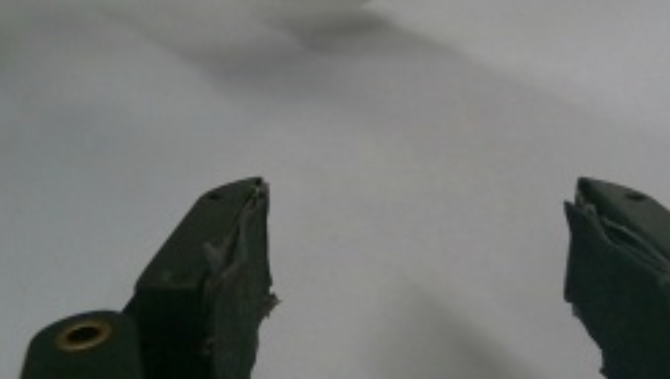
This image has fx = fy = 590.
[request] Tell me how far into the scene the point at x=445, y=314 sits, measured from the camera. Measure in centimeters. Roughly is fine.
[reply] 14 centimeters
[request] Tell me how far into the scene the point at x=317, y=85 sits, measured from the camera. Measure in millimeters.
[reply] 196 millimeters
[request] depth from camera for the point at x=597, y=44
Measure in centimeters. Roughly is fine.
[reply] 19 centimeters
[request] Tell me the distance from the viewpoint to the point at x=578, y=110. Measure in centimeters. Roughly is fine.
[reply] 18 centimeters
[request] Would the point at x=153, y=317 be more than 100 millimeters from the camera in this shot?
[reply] no
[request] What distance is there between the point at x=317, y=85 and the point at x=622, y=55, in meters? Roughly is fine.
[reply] 0.10 meters
